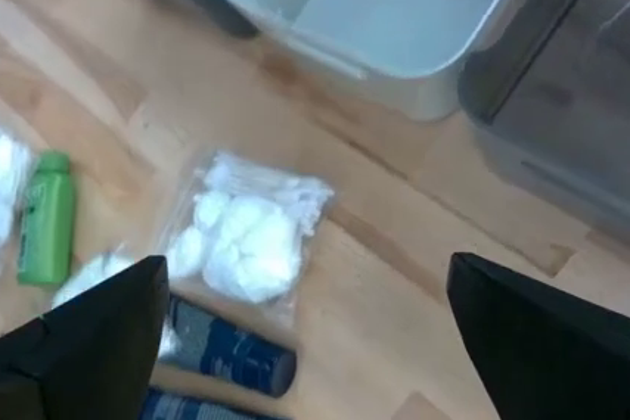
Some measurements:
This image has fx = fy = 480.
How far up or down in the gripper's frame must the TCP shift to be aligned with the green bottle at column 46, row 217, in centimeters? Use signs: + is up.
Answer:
-7.3
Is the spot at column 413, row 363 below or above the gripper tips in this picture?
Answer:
Below.
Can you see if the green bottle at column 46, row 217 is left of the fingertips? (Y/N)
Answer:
Y.
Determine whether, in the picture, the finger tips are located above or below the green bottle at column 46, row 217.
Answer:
Below.
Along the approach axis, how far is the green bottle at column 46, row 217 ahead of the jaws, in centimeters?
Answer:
21.4
